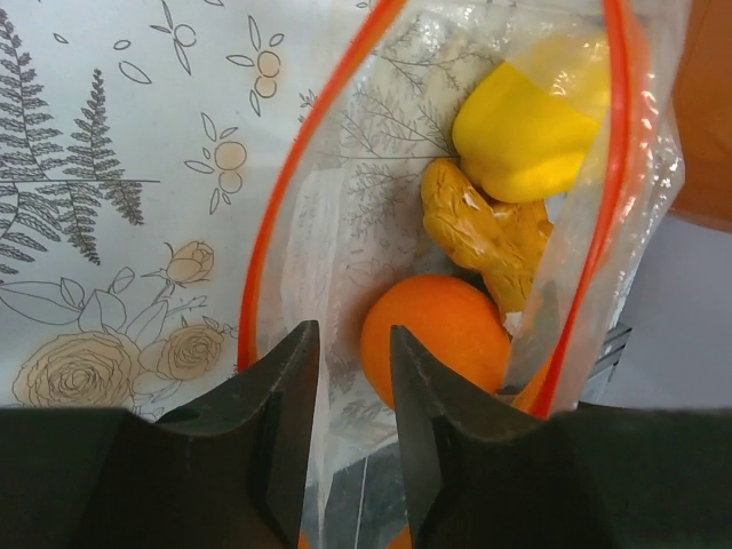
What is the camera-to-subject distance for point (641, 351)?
648 mm

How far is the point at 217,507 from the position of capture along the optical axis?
0.178ft

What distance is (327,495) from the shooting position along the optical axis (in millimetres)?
295

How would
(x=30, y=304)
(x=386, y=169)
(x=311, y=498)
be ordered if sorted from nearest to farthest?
1. (x=30, y=304)
2. (x=386, y=169)
3. (x=311, y=498)

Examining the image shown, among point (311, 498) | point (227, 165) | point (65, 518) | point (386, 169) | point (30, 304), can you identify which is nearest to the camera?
point (65, 518)

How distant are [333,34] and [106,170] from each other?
10.1 cm

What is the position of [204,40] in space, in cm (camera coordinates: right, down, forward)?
(-5.1, -7.9, 14.8)

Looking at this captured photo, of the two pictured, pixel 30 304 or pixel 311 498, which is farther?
pixel 311 498

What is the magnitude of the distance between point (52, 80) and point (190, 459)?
0.426 ft

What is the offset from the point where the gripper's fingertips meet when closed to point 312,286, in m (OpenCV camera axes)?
(-0.020, -0.014, 0.068)

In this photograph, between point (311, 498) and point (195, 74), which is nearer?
point (195, 74)

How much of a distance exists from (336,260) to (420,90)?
0.093m

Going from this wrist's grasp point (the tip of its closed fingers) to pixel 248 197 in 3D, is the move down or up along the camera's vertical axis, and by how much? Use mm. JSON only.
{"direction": "up", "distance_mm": 51}

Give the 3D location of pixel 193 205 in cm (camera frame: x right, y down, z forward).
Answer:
(-6.0, -2.7, 16.6)

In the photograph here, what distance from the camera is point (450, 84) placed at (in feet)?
0.761

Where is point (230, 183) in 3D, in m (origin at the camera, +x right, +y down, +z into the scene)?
(-0.049, -0.037, 0.172)

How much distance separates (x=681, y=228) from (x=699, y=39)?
0.387m

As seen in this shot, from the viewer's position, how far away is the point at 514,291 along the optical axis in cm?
22.6

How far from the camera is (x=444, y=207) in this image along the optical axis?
0.214m

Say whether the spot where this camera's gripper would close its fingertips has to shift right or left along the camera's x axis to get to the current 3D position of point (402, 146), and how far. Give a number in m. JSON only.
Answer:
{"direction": "right", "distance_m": 0.024}

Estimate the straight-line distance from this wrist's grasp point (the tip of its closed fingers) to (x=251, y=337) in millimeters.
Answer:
72

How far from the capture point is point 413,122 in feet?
0.735

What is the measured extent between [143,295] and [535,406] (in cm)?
18.1

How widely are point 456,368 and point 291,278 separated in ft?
0.296

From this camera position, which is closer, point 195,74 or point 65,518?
point 65,518

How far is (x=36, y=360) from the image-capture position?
149 mm

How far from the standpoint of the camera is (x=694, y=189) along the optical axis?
292 millimetres
